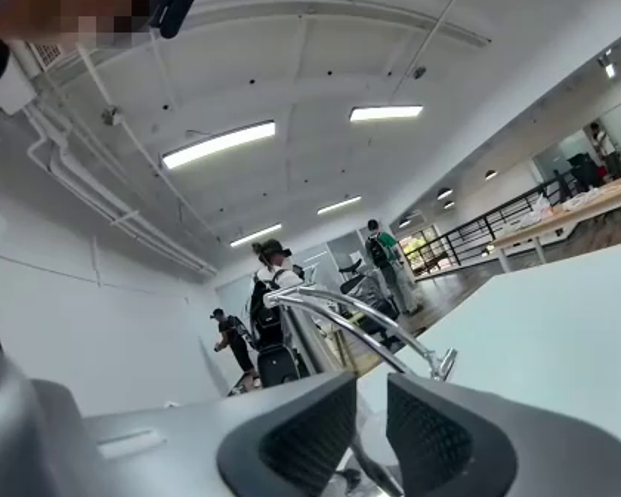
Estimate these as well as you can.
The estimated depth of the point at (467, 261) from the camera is 4.4 m.
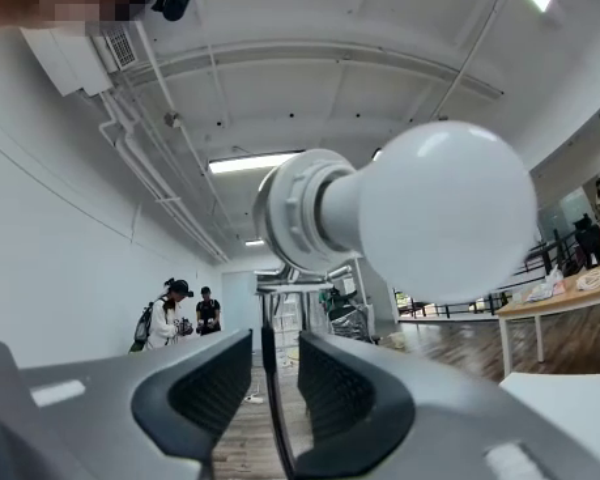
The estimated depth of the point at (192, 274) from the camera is 4.2 m.
